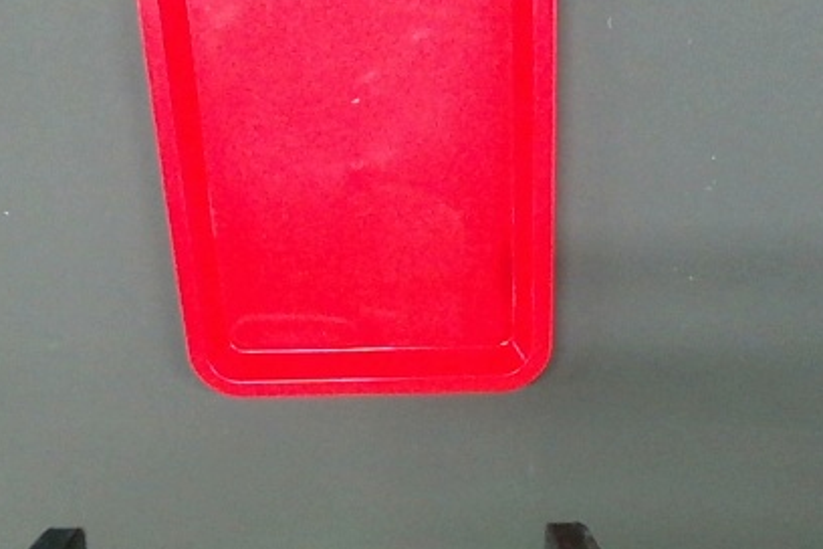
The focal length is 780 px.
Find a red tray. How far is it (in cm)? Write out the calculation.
Pixel: (351, 55)
Edges: (159, 147), (553, 139)
Apparent span = sqrt((553 - 159)^2 + (147 - 139)^2) = 394 px
Real span: about 26.7 cm
Depth = focal length * real span / apparent span = 780 * 26.7 / 394 = 52.9 cm
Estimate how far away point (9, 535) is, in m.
0.683
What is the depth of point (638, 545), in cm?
63.6
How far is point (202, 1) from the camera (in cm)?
52.7
